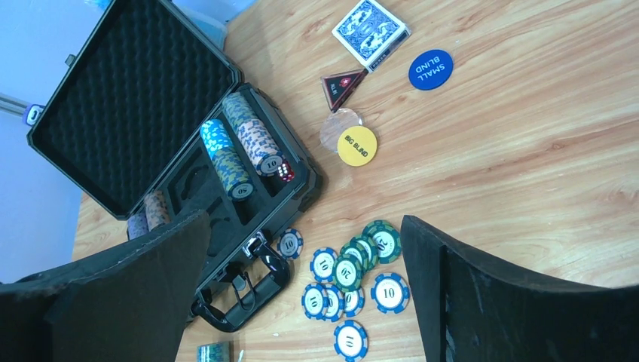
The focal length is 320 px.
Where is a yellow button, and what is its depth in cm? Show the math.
Position in the image: (358, 139)
Opposite edges: (337, 146), (377, 146)
Apparent size = 377 - 337 = 40 px
Real size ≈ 4.7 cm
Depth = focal length * real size / apparent size = 320 * 4.7 / 40 = 37.6 cm
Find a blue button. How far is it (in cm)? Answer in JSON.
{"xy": [431, 67], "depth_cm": 36.0}
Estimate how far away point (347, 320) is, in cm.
33.7
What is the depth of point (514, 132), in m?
0.298
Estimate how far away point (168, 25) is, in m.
0.459
